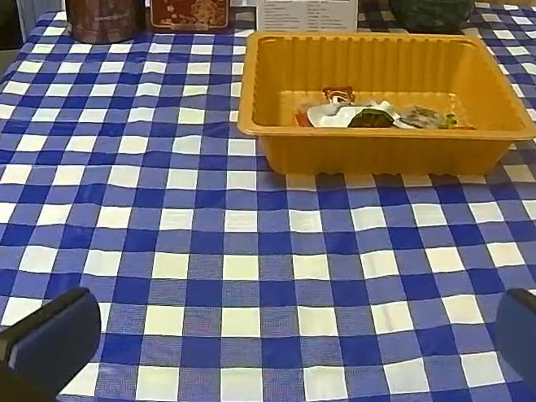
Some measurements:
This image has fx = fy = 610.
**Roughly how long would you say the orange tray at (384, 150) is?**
Around 276 mm.

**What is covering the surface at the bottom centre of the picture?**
A checked tablecloth

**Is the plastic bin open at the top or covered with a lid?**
It is open at the top, with no lid on it.

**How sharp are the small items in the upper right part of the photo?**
Somewhat soft, with little fine detail

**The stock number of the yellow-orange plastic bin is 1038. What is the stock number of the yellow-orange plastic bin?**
1038

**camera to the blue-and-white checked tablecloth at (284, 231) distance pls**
Around 511 mm.

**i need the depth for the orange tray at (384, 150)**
Around 550 mm.

